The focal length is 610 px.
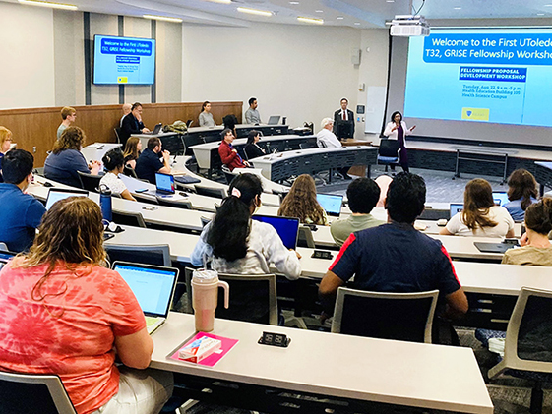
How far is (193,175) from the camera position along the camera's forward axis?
26.3 feet

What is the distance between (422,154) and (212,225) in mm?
10736

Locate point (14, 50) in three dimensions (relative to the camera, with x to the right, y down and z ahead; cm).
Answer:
(-459, -274, 1081)

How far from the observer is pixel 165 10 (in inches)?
457

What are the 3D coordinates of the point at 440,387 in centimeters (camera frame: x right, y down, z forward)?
(56, 62, 207)

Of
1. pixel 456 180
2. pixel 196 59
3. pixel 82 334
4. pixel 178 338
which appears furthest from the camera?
pixel 196 59

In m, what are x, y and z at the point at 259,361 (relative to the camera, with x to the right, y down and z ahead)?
(-0.06, 0.57, 2.25)

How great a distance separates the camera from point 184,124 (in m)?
12.6

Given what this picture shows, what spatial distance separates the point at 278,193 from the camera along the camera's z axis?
730cm

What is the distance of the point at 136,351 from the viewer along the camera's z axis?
214 centimetres

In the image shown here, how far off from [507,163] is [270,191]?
269 inches

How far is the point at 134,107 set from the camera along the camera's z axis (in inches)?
462

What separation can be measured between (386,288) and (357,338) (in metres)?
0.43

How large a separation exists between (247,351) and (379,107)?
493 inches

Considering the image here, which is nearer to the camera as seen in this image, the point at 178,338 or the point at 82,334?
the point at 82,334

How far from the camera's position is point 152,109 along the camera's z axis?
42.5 feet

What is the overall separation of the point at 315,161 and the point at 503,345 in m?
7.85

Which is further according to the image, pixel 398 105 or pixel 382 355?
pixel 398 105

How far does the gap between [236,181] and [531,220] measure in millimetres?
1772

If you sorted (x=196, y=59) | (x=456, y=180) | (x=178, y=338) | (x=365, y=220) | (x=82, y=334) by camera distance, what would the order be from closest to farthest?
(x=82, y=334) < (x=178, y=338) < (x=365, y=220) < (x=456, y=180) < (x=196, y=59)

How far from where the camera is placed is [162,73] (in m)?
14.3

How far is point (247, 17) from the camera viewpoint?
13.2 m
